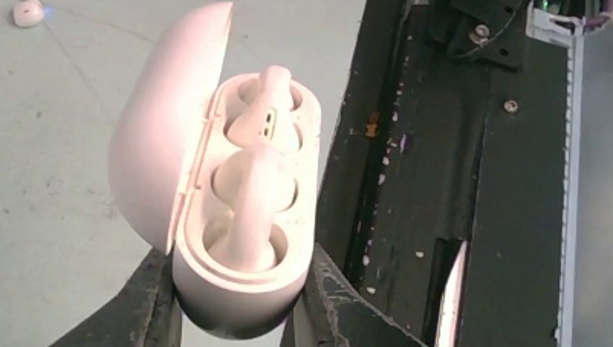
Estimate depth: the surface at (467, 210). About 40.8 centimetres from the camera.
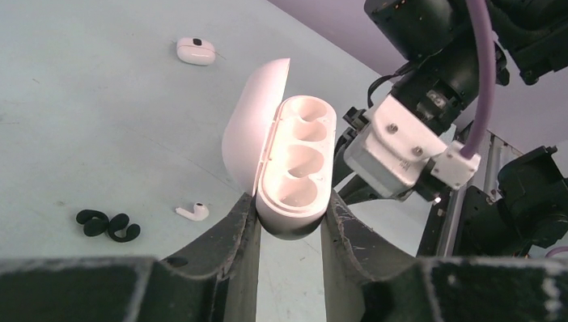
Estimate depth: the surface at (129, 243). About 31.5 centimetres from the camera.
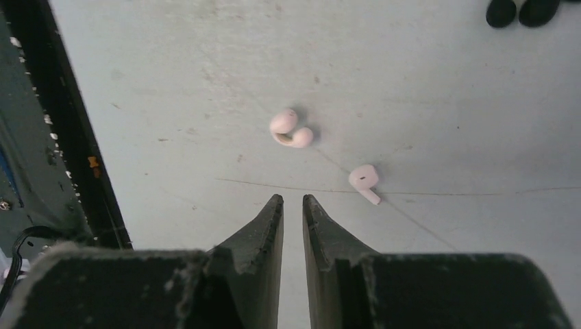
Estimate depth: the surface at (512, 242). About 19.7 centimetres from the camera.
